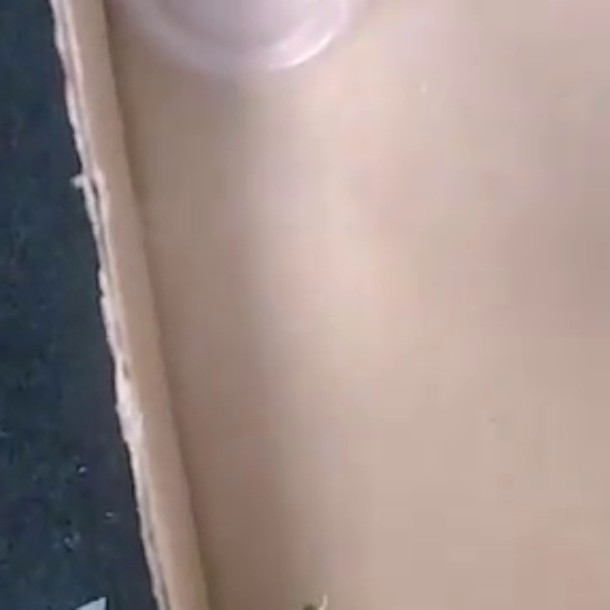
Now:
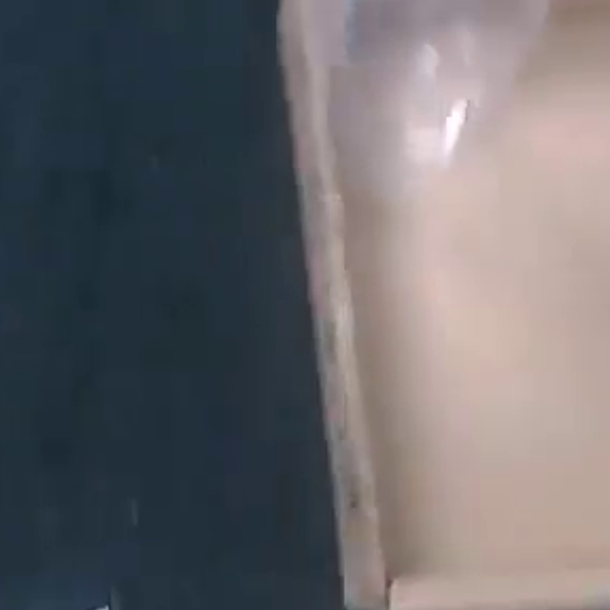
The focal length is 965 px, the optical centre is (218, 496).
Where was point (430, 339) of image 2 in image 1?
[320, 350]
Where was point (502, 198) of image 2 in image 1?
[425, 110]
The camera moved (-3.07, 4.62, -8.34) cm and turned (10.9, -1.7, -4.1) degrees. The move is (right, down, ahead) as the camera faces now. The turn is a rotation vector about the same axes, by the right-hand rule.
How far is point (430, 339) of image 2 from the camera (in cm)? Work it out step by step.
Match in image 1: (320, 350)
Lens distortion: small
Corrected for the turn = (320, 350) rotated by (-10.9, 1.7, 4.1) degrees = (352, 543)
Parallax in y = 543 - 339 = 204 px
Pixels from centre = 543 - 496 = 47 px
Depth = (focal length * move down - pixels from centre * move ahead) / parallax = (965 * 4.62 - 47 * (-8.34)) / 204 = (4458.3 - (-391.98)) / 204 = 4850.28 / 204 = 23.8 cm
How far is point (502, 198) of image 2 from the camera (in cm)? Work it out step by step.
Match in image 1: (425, 110)
Lens distortion: small
Corrected for the turn = (425, 110) rotated by (-10.9, 1.7, 4.1) degrees = (463, 324)
Parallax in y = 324 - 198 = 126 px
Pixels from centre = 324 - 496 = -172 px
Depth = (focal length * move down - pixels from centre * move ahead) / parallax = (965 * 4.62 - (-172) * (-8.34)) / 126 = (4458.3 - 1434.48) / 126 = 3023.82 / 126 = 24.0 cm
